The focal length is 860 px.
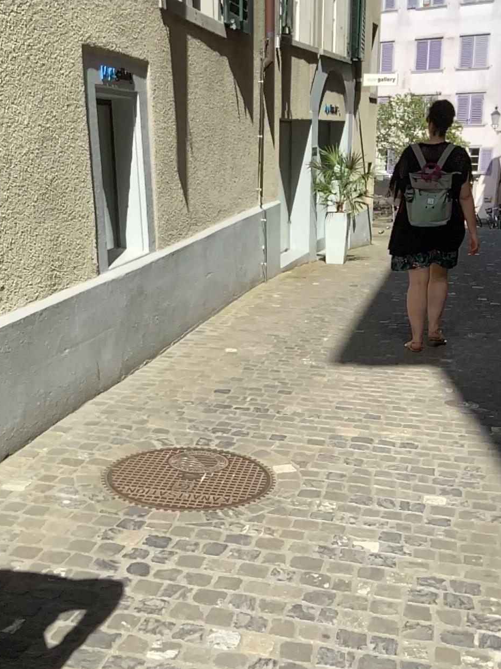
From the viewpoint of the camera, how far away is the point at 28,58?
3.87 meters

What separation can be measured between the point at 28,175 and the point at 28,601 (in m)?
2.10

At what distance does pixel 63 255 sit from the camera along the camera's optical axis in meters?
4.32

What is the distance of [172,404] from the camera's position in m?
4.48

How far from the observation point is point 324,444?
3.94 metres

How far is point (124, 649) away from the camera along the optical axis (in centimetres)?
225

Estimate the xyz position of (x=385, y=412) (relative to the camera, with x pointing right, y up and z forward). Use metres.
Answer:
(0.70, -0.41, 4.46)

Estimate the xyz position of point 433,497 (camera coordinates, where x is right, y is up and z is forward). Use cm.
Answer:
(73, -65, 340)

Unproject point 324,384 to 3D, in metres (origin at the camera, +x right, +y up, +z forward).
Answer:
(0.43, -0.29, 4.94)

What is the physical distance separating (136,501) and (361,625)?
3.60ft

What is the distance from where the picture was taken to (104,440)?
3891 mm

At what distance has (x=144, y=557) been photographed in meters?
2.77

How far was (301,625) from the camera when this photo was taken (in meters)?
2.42

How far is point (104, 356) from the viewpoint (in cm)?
478
